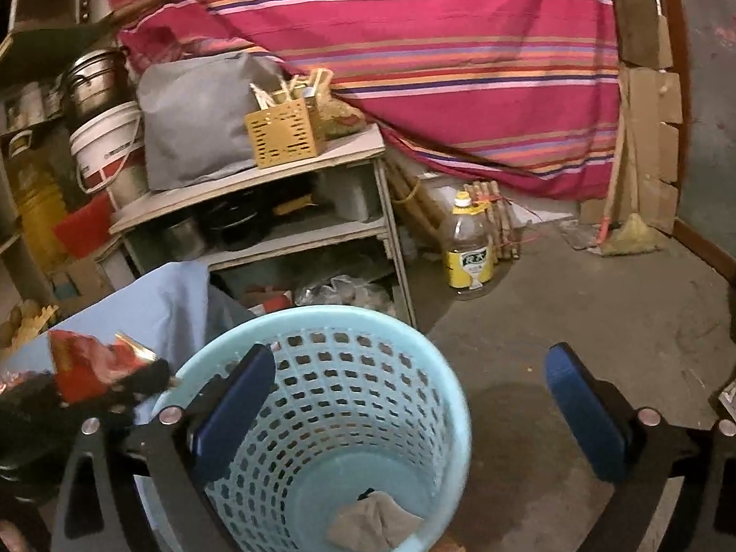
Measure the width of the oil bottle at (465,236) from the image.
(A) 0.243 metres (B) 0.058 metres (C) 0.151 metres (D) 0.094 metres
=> (C)
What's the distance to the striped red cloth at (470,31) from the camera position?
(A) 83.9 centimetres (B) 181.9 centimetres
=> (A)
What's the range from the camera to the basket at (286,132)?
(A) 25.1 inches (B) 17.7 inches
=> (A)
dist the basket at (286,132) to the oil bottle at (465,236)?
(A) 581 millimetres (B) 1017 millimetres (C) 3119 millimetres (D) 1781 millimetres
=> (A)
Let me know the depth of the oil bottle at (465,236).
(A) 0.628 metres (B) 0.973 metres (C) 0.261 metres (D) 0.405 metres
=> (B)
